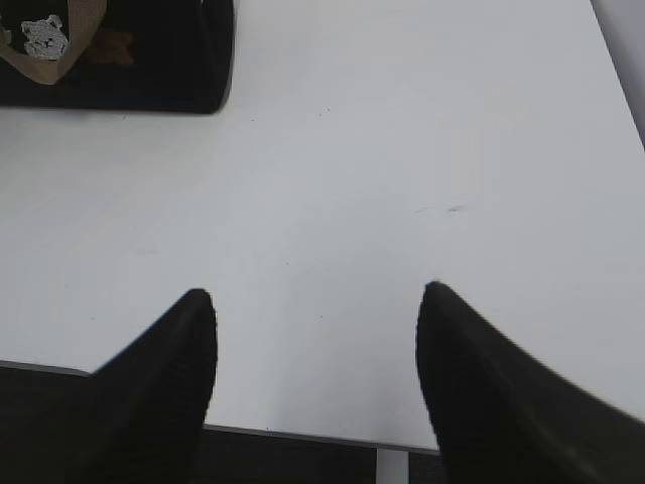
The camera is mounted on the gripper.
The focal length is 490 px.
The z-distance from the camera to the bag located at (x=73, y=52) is 367 mm.
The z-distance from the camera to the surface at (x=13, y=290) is 358 mm.
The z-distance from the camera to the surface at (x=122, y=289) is 362 mm.
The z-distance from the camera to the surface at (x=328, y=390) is 331 mm.
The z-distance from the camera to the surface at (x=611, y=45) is 528 mm.
